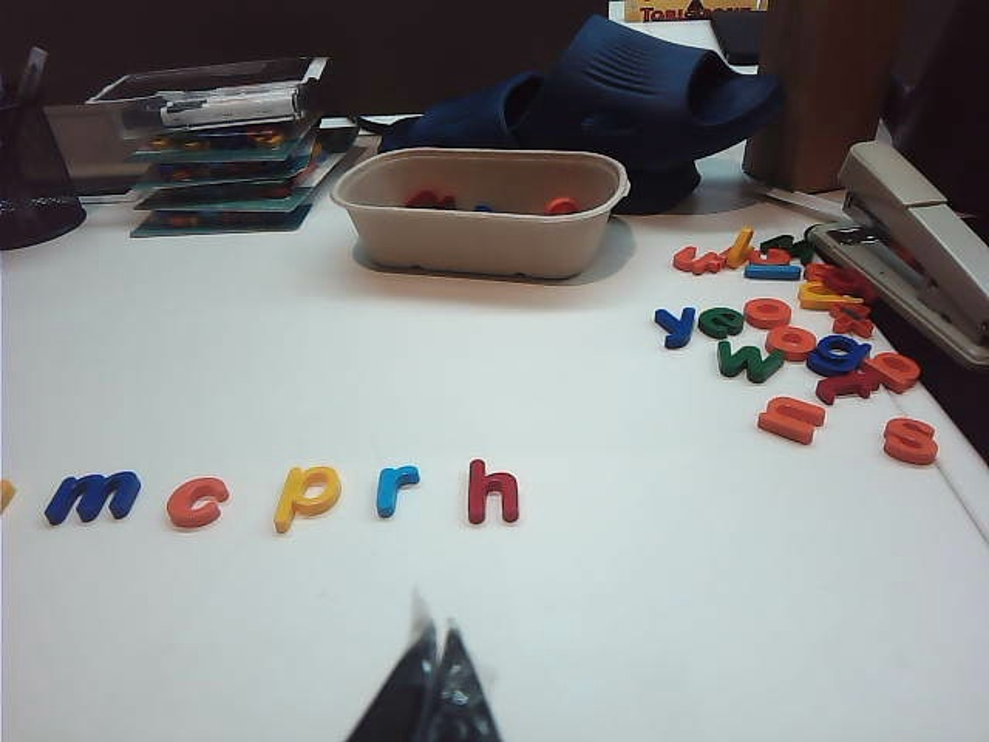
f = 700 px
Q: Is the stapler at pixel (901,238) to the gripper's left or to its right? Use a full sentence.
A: Relative to my fingers, the stapler at pixel (901,238) is on my right.
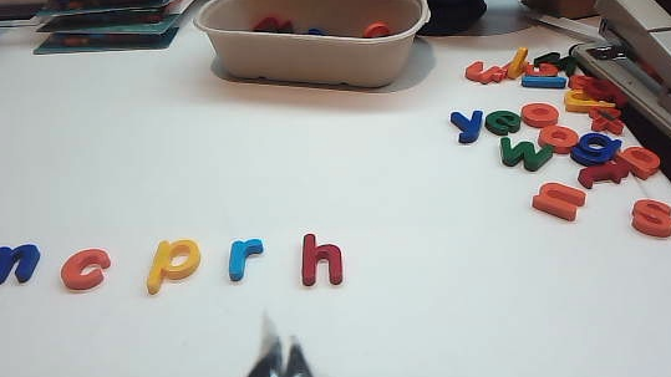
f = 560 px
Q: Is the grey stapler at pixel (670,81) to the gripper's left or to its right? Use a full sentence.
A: Relative to my fingers, the grey stapler at pixel (670,81) is on my right.
